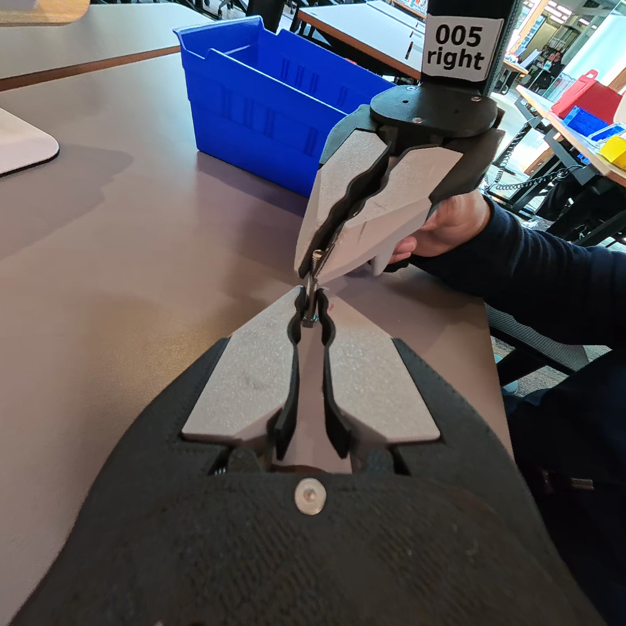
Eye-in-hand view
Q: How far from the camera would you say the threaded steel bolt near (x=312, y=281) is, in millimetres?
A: Estimated at 123 millimetres.
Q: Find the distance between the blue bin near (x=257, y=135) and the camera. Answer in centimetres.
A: Somewhere near 28.7 centimetres.
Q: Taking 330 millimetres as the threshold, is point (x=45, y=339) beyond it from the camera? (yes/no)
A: No.
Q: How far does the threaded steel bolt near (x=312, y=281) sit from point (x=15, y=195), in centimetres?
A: Estimated: 26.6 centimetres.
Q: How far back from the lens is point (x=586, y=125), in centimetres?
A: That's 203.8 centimetres.
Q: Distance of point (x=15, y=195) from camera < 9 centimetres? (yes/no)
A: No.
